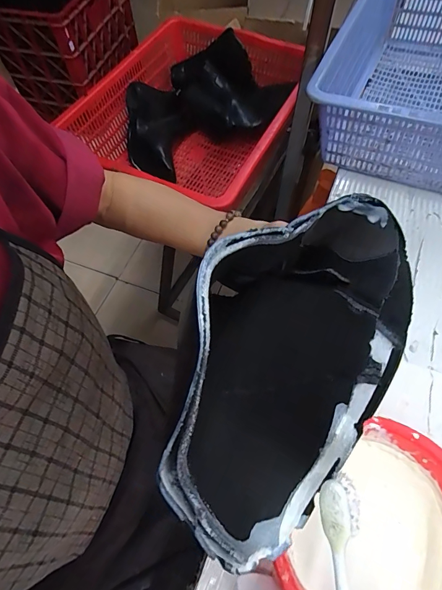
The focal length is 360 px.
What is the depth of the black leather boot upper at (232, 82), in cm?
78.1
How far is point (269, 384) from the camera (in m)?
0.156
